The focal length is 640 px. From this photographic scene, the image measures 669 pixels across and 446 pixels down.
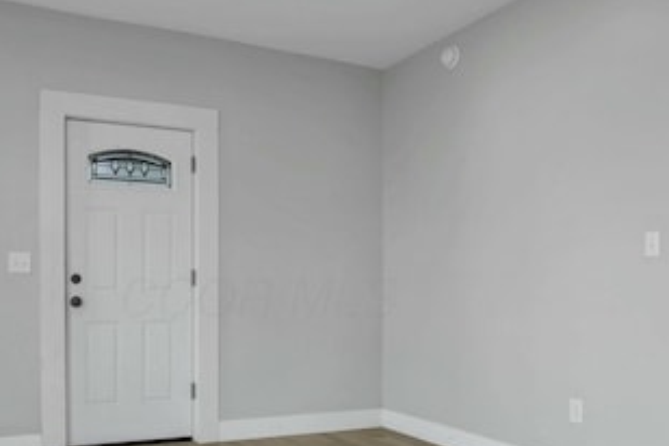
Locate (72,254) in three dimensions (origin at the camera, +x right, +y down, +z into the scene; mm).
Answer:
(-1605, 193, 3748)

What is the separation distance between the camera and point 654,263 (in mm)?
3061

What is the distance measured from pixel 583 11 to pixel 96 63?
8.86 feet

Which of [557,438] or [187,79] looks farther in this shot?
[187,79]

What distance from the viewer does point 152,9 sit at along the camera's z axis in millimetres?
3804

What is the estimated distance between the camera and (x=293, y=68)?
15.1 ft

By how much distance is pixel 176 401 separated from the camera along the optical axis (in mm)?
3994

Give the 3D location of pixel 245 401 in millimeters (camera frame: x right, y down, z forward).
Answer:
(-605, 1207, 4162)

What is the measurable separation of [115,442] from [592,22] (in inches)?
139

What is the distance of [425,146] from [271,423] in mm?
2147

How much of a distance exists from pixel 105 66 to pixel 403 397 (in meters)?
2.95

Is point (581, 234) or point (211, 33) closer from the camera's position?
point (581, 234)

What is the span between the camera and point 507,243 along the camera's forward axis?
382 cm

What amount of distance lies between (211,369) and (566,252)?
7.25ft

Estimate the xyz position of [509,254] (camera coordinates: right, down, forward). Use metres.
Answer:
(0.98, 0.20, 3.80)

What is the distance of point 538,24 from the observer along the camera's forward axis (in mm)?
3743

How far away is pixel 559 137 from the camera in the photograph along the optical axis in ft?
11.7

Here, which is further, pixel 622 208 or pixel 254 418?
pixel 254 418

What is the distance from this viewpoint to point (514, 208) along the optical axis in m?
3.80

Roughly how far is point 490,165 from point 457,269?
26.1 inches

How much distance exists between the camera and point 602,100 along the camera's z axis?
3.37 m
